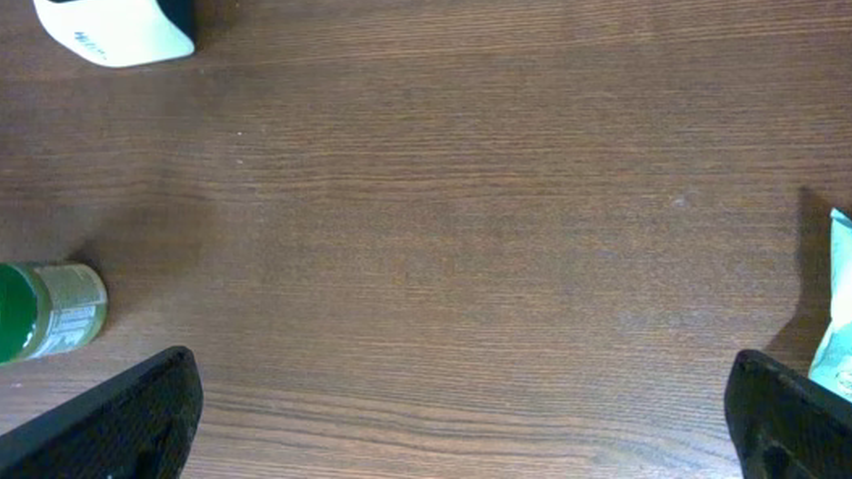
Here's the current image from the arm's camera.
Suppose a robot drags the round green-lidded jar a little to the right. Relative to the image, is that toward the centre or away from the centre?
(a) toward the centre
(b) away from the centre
a
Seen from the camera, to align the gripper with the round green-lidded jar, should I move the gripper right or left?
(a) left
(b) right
a
